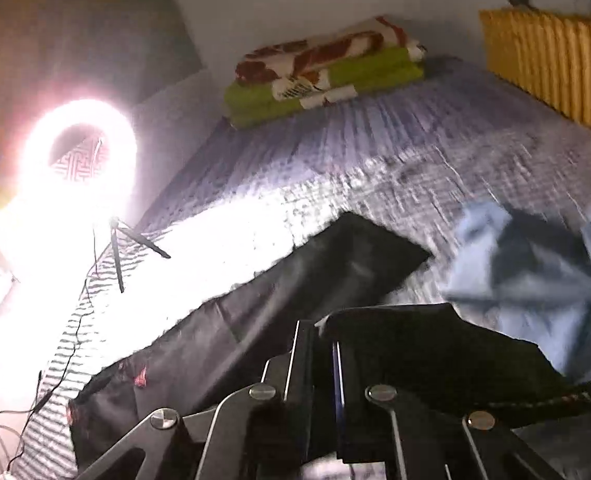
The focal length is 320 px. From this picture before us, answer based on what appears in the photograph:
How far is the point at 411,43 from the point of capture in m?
1.024

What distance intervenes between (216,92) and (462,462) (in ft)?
6.262

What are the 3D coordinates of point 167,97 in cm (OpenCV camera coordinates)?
(-57.5, -62.7, 124.9)

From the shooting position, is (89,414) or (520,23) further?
(520,23)

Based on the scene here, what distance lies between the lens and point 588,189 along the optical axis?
0.374m

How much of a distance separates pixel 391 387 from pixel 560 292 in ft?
1.013

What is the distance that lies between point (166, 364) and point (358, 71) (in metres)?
1.175

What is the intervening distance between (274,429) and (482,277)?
32.0 centimetres

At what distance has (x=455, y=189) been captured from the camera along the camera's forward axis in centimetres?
51.0

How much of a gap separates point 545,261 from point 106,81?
1297 mm

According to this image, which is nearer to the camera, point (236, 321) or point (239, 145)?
point (236, 321)

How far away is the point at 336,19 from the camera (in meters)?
1.348

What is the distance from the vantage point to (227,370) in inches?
15.15

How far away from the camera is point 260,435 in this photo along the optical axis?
0.071 meters

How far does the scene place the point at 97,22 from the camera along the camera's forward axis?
0.829 metres

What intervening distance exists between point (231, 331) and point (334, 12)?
1.581 meters

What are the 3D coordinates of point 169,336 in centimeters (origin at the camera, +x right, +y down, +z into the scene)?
(-21.8, 16.1, 50.3)

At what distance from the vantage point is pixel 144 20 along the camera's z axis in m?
1.083

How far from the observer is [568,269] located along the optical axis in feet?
0.868

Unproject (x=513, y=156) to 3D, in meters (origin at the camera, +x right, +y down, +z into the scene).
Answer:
(0.429, -0.169, 0.517)

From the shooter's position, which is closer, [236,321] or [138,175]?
[236,321]

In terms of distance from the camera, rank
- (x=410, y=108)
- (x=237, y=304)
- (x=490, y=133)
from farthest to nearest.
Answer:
(x=410, y=108)
(x=490, y=133)
(x=237, y=304)

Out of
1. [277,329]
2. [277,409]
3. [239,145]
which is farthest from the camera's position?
[239,145]
